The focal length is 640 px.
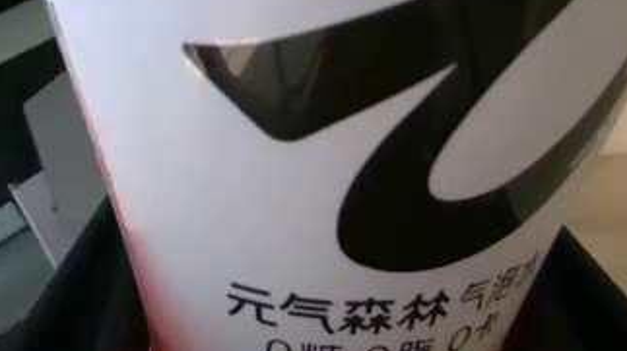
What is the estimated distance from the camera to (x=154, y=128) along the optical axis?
6.1cm

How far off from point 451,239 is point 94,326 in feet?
0.163

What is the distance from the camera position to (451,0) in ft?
0.168

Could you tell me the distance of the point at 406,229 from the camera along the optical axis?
0.210 feet

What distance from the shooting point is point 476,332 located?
0.078 m

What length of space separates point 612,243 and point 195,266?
545 mm

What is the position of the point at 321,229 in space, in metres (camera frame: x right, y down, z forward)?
(0.001, 0.006, 0.063)

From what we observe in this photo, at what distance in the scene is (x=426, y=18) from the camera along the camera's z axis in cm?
5.2

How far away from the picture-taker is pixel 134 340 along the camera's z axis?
0.088 metres

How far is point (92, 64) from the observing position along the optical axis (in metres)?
0.062

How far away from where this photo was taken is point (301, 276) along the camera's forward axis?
0.220 feet

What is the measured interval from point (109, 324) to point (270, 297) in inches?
1.06

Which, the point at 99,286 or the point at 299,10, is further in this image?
the point at 99,286

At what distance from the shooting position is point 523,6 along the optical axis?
2.07 inches

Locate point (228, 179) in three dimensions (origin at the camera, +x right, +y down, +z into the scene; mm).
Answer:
(-8, 0, 61)

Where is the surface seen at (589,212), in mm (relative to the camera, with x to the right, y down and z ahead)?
(254, 35, 603)

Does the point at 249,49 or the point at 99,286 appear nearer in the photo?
the point at 249,49

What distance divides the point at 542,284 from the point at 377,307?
3.5cm

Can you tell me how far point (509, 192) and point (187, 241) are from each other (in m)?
0.034
